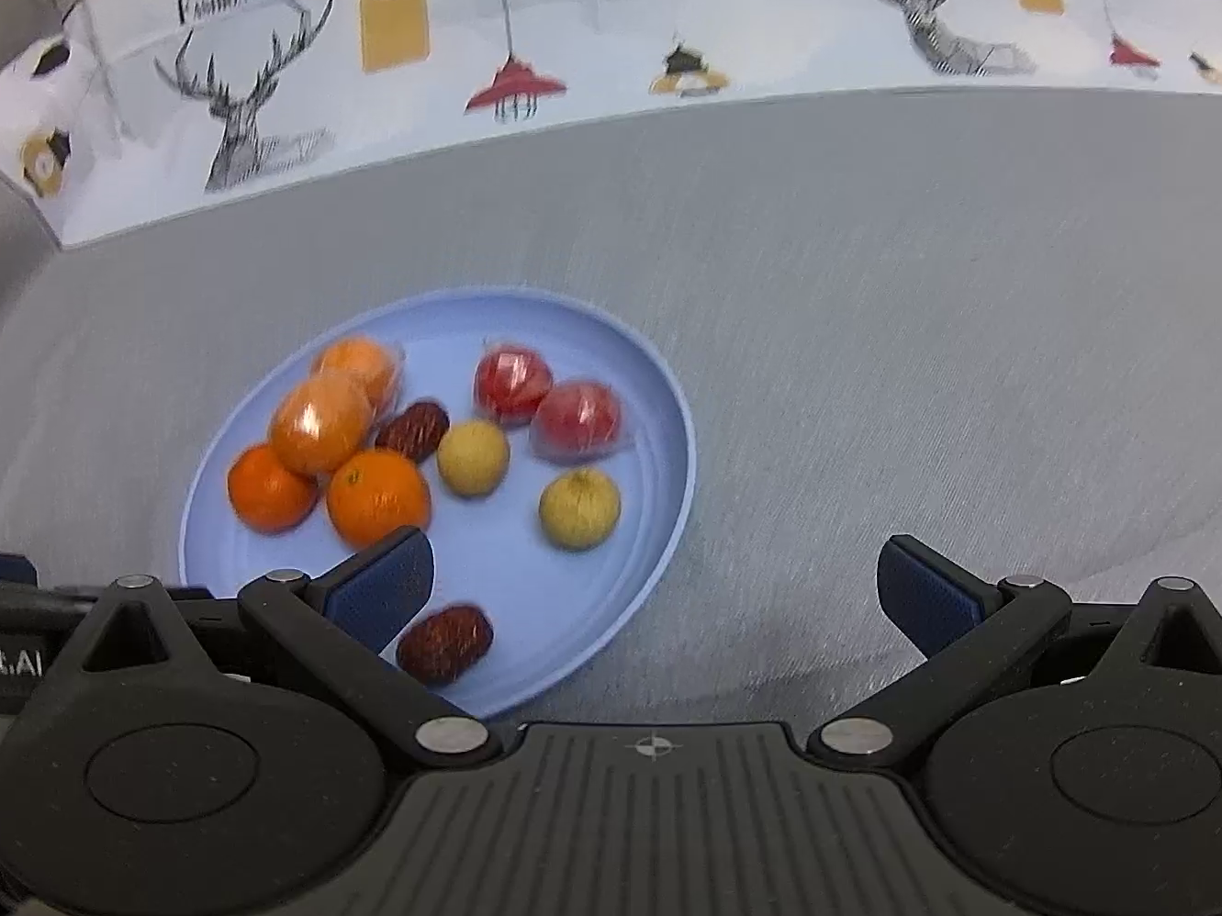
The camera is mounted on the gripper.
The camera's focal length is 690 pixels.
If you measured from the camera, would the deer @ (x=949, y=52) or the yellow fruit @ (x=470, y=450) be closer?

the yellow fruit

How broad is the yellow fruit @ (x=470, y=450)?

2.6 cm

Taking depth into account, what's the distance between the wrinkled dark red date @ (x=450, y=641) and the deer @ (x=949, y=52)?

59.1 cm

